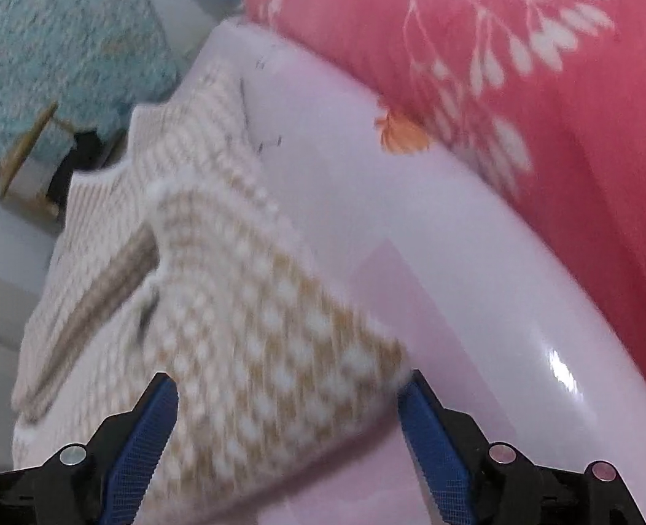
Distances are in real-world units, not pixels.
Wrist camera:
[INFO] Euclidean the point at (455,134)–the point at (367,110): 59 millimetres
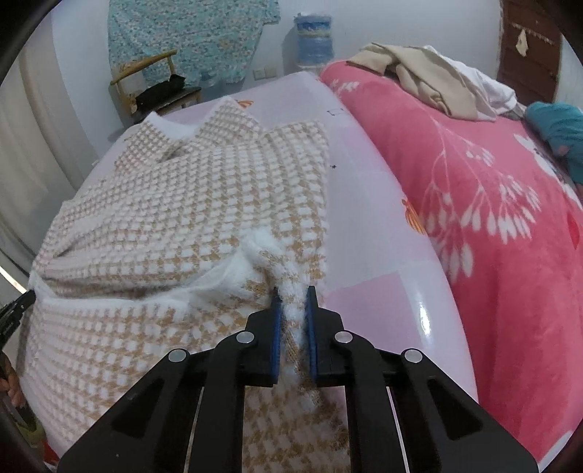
[INFO] Euclidean the point at (476,263)–the point at (375,182): 111 millimetres
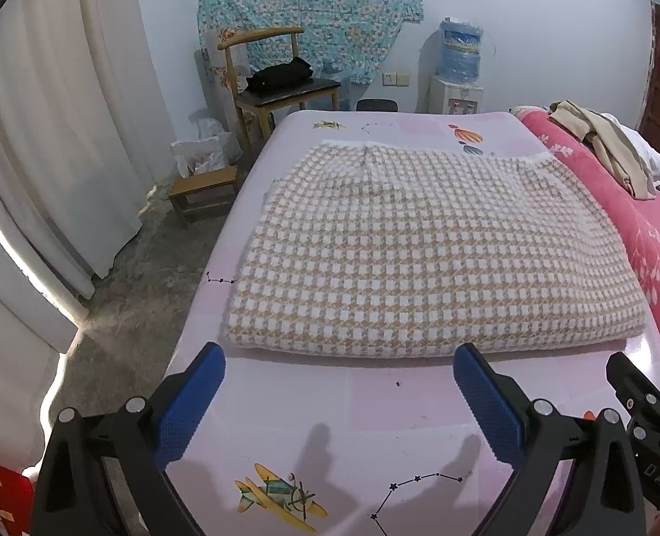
[INFO] Euclidean the point at (326,75)–the point at (395,274): 1536 millimetres
